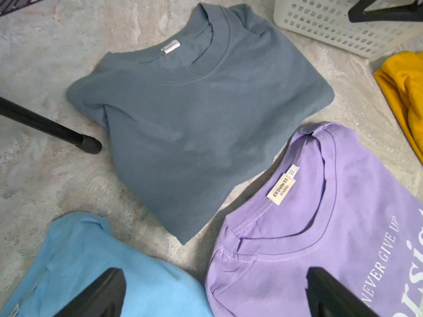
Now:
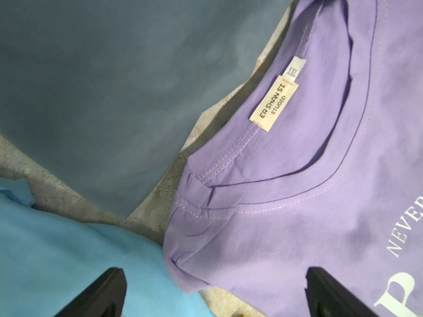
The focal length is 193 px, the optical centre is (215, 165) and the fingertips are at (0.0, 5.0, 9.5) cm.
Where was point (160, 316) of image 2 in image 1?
out of view
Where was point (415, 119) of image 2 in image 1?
[366, 210]
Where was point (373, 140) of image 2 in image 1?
[342, 220]
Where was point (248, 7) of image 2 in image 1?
[271, 132]
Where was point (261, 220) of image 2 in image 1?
[273, 268]
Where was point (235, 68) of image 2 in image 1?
[263, 161]
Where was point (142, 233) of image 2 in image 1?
[185, 270]
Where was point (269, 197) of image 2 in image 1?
[279, 250]
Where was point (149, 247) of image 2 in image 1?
[192, 280]
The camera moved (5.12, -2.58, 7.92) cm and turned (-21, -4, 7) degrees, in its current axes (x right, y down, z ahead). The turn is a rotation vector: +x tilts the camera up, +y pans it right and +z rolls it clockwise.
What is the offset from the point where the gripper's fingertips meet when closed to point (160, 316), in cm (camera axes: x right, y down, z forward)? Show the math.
In image 1: out of view, so can't triangulate
Estimated depth: about 14.4 cm
Right of the camera: about -4.1 cm
Down from the camera: about 10.6 cm
Offset = (right, down, depth) - fingertips = (-4.1, 10.6, 14.4) - (0.0, 5.0, 9.5) = (-4.1, 5.6, 4.9) cm
Between the fingers? no
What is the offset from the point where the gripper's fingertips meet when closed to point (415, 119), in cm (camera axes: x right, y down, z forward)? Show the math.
In image 1: (366, 210)
Lens distortion: small
With the camera's turn undone = (366, 210) rotated by (21, 4, -7) degrees = (389, 118)
Shift in x = 389 - 415 = -26 px
Pixels from centre = 389 - 215 = 174 px
Depth = (focal length * move right - pixels from centre * move ahead) / shift = (193 * 5.12 - 174 * 7.92) / (-26) = (988.16 - 1378.08) / (-26) = -389.92 / (-26) = 15.0 cm
Right of the camera: about 15.6 cm
Down from the camera: about -3.4 cm
Offset = (right, down, depth) - fingertips = (15.6, -3.4, 15.0) - (0.0, 5.0, 9.5) = (15.6, -8.4, 5.5) cm
Between the fingers? no
